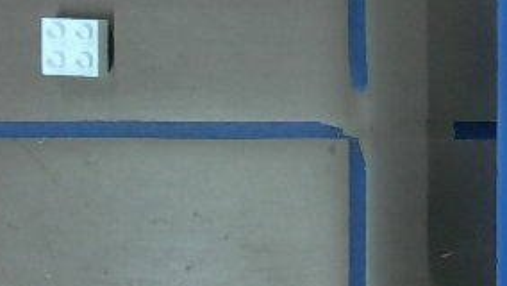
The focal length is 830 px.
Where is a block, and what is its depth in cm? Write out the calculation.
Pixel: (74, 42)
Edge pixels: (41, 47), (108, 47)
Apparent size = 108 - 41 = 67 px
Physical size ≈ 3.6 cm
Depth = focal length * physical size / apparent size = 830 * 3.6 / 67 = 44.6 cm
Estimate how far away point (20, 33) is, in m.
0.48
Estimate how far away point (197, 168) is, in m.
0.49
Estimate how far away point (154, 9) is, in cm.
47.9
